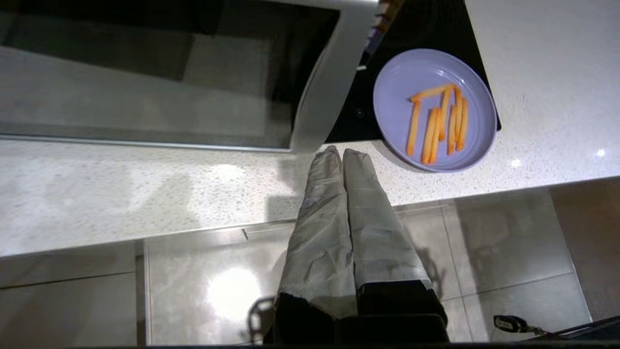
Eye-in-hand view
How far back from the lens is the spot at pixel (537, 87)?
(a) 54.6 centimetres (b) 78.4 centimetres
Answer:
(a) 54.6 centimetres
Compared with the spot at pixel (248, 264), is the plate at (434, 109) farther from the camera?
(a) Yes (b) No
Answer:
(b) No
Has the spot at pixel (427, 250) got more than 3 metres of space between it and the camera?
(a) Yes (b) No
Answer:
(b) No
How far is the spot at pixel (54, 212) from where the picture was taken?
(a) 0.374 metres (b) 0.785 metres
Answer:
(a) 0.374 metres
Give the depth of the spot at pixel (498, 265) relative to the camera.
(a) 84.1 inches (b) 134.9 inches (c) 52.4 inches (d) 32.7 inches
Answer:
(c) 52.4 inches
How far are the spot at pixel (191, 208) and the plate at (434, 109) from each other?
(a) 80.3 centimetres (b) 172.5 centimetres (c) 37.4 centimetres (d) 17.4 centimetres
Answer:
(c) 37.4 centimetres
